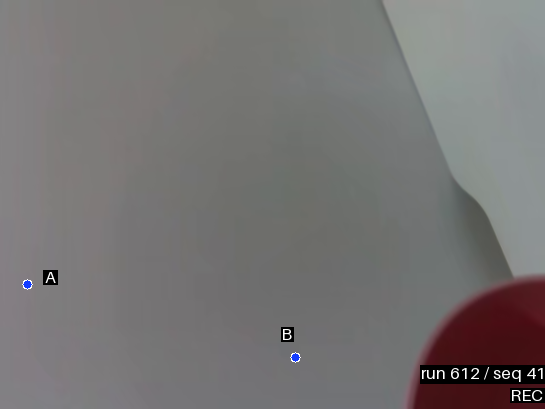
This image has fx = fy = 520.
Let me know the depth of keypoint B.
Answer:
approx. 41.4 centimetres
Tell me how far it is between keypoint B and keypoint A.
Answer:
approx. 21.7 centimetres
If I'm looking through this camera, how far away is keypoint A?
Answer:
approx. 40.7 centimetres
